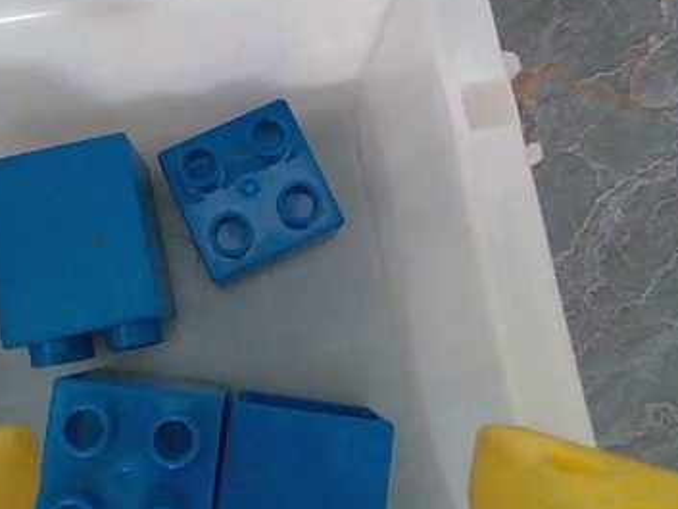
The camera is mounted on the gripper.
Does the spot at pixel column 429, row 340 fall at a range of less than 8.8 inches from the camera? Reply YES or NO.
YES
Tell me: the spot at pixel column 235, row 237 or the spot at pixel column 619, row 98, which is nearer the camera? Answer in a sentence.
Measured from the camera, the closer of the spot at pixel column 235, row 237 and the spot at pixel column 619, row 98 is the spot at pixel column 235, row 237.
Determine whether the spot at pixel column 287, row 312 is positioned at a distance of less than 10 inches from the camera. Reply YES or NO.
YES
